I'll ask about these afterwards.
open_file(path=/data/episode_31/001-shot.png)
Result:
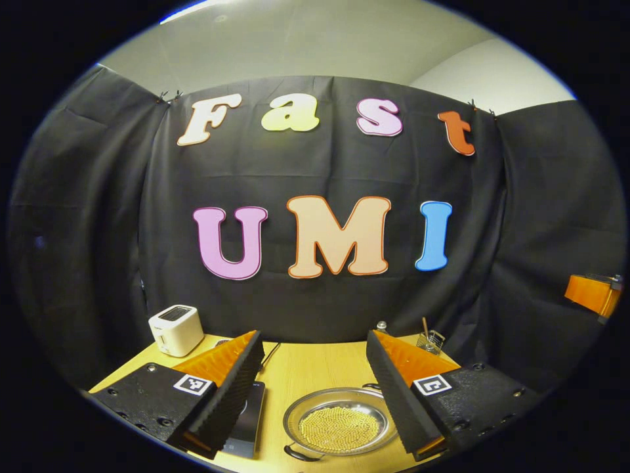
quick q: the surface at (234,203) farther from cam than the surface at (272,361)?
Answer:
Yes
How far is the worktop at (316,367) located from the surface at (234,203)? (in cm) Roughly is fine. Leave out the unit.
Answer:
69
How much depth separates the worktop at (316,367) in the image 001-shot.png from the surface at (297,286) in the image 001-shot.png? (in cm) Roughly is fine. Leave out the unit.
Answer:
15
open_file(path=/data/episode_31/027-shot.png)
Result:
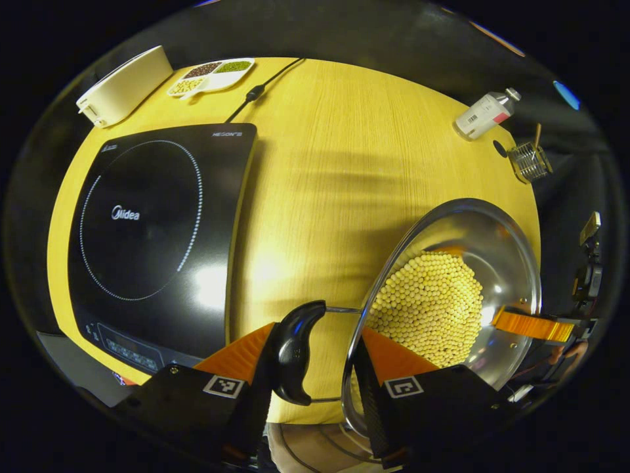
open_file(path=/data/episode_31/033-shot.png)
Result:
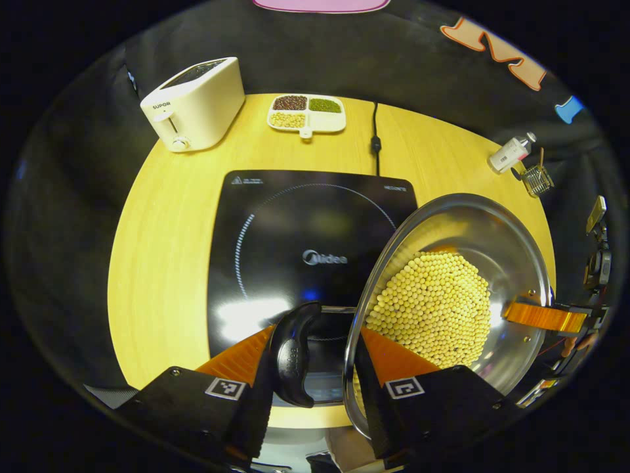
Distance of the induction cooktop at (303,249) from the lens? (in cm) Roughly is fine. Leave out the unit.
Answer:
21
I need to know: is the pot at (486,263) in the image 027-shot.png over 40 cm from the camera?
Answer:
No
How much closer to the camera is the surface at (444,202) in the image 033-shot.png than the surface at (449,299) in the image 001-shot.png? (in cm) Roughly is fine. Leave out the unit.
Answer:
53
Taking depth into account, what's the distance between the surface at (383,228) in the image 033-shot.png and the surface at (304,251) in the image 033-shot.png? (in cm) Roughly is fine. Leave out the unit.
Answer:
9
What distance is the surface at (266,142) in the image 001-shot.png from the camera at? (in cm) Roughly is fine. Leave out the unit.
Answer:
70
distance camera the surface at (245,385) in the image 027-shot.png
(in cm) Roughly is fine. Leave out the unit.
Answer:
6
